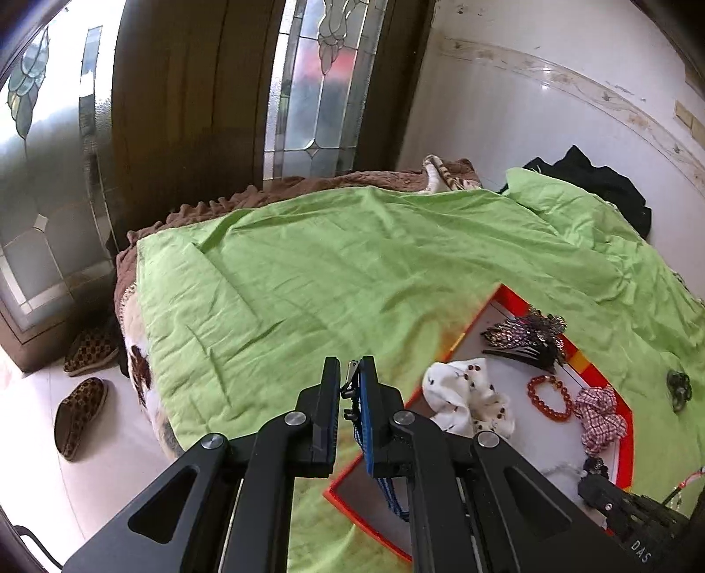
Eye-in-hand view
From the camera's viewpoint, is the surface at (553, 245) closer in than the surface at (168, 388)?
No.
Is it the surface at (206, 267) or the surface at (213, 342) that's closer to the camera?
From the camera's viewpoint, the closer of the surface at (206, 267) and the surface at (213, 342) is the surface at (213, 342).
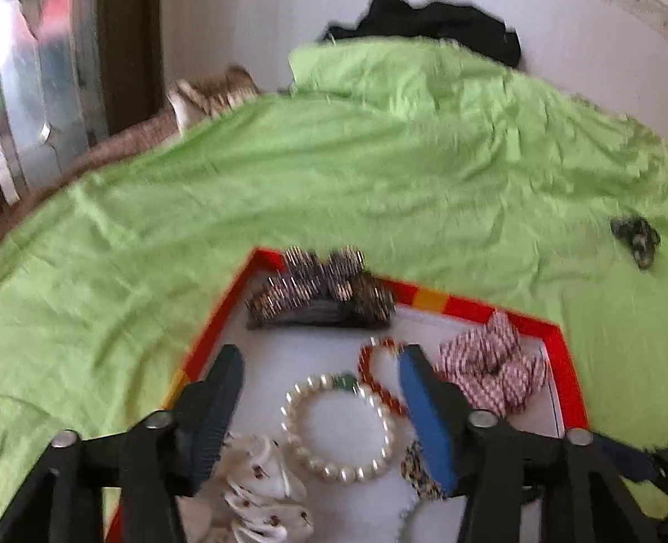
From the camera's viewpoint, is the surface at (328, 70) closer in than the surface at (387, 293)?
No.
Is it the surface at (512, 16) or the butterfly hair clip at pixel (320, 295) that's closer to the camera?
From the camera's viewpoint, the closer of the surface at (512, 16) and the butterfly hair clip at pixel (320, 295) is the butterfly hair clip at pixel (320, 295).
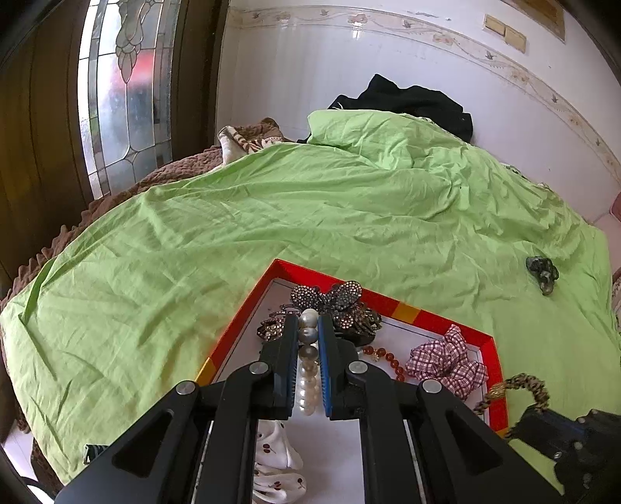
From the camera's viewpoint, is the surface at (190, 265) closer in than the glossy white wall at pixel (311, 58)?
Yes.
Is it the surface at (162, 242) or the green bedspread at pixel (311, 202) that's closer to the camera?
From the camera's viewpoint, the closer of the surface at (162, 242) and the green bedspread at pixel (311, 202) is the surface at (162, 242).
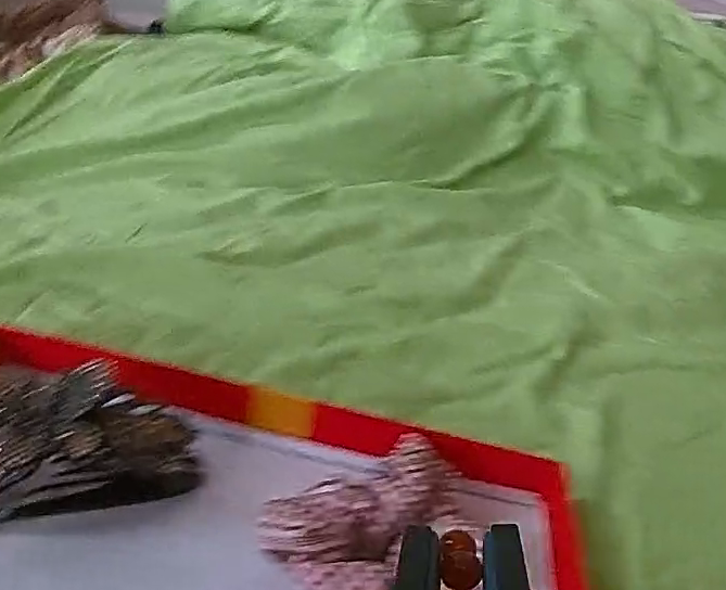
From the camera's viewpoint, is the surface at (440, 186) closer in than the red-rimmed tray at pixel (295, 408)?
No.
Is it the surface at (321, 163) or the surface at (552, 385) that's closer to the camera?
From the camera's viewpoint, the closer of the surface at (321, 163) and the surface at (552, 385) is the surface at (552, 385).
